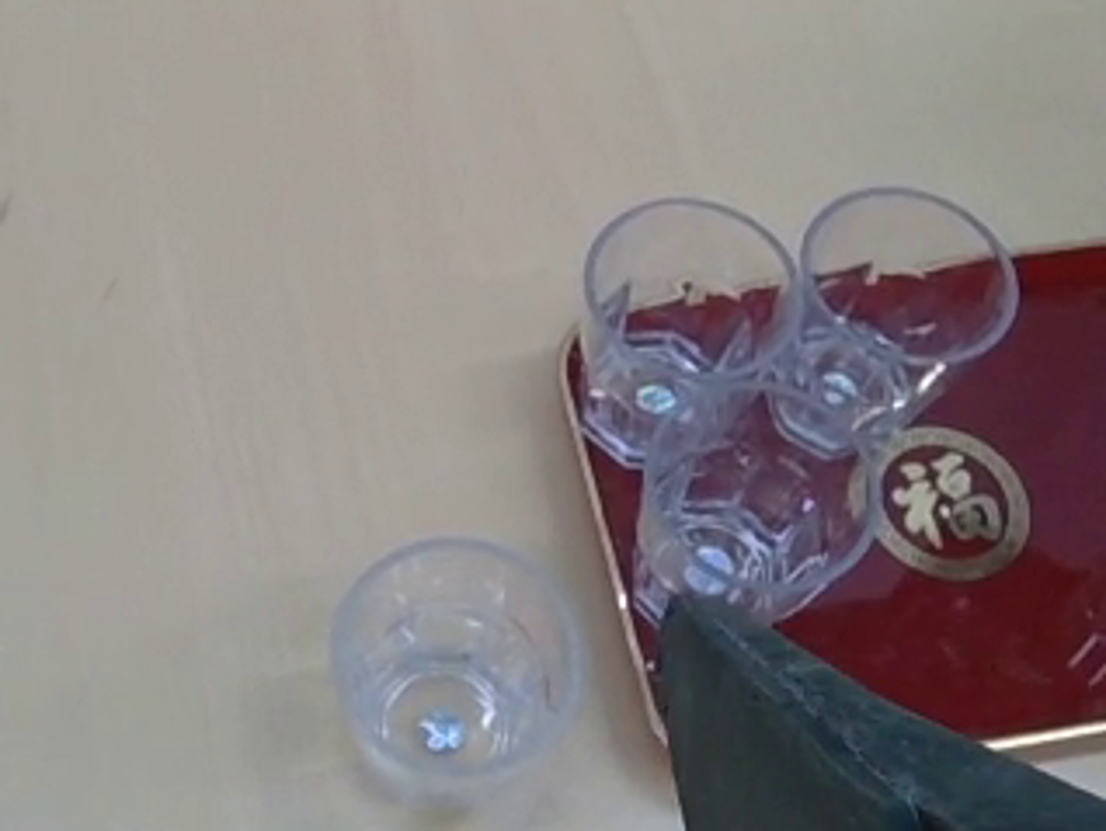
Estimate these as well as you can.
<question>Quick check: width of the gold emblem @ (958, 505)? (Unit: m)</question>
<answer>That'd be about 0.05 meters.</answer>
